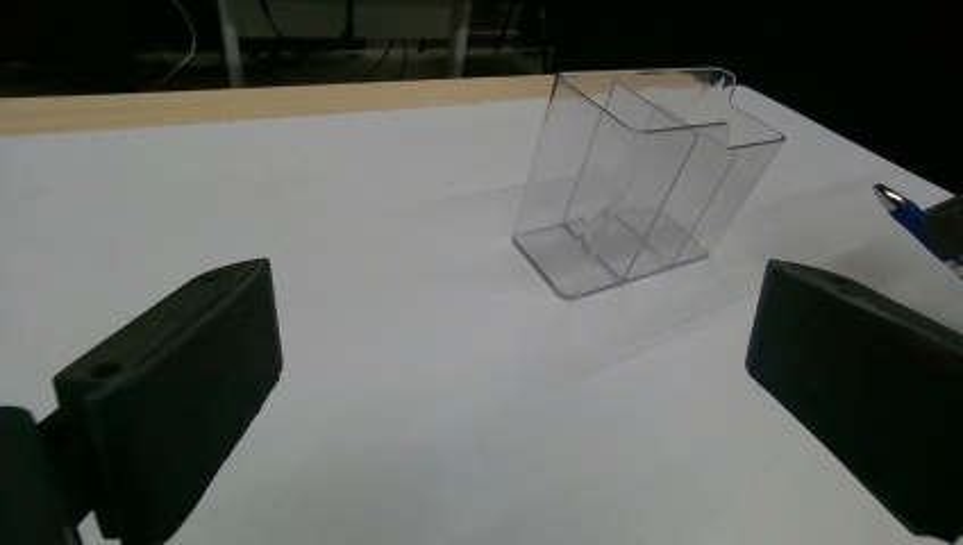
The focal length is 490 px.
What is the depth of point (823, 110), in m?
0.824
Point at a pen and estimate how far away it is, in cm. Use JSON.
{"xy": [900, 207], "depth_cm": 27.7}
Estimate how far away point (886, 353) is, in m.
0.068
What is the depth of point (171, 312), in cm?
7.0
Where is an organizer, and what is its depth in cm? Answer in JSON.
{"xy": [652, 155], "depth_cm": 21.5}
